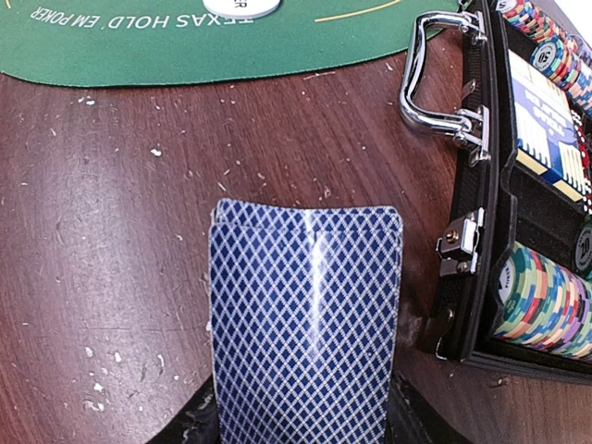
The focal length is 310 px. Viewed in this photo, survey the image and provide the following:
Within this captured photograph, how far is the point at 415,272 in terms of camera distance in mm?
131

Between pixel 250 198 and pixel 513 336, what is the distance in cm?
11.8

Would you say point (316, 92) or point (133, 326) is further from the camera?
point (316, 92)

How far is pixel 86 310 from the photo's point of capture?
10.3 cm

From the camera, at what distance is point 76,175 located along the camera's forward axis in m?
0.12

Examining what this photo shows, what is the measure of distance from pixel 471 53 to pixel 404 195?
4.63 inches

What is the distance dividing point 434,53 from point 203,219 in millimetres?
173

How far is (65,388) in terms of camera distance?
0.09 metres

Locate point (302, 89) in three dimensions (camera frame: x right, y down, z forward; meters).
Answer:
(0.001, -0.064, 0.145)

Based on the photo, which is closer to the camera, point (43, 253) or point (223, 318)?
point (223, 318)

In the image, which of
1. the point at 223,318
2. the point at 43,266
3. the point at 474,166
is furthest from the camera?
the point at 474,166

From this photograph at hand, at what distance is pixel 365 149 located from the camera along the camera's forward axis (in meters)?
0.14

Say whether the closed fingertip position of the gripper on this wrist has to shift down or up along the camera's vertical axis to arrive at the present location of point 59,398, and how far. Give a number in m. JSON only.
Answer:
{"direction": "down", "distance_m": 0.020}

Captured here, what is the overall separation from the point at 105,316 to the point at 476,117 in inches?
7.19

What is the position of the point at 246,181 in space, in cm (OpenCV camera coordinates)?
(-2.2, -1.6, 12.8)

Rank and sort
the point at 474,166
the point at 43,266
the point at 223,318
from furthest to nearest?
the point at 474,166
the point at 43,266
the point at 223,318

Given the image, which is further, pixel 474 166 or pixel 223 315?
pixel 474 166

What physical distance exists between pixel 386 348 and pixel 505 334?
5.5 centimetres

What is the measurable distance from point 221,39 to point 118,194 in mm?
95

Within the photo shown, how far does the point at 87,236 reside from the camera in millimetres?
110

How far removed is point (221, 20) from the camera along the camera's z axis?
146 millimetres

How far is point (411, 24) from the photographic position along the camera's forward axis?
0.564 feet

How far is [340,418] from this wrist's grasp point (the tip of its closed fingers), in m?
0.02

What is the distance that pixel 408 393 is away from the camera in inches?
2.91

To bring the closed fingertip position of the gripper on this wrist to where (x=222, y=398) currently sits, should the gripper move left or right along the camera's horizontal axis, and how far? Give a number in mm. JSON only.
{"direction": "left", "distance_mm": 23}

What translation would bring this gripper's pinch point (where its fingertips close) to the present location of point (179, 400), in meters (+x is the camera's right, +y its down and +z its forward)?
(-0.048, 0.015, 0.009)

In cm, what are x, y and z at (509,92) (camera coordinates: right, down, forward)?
(10.2, -6.2, 12.2)
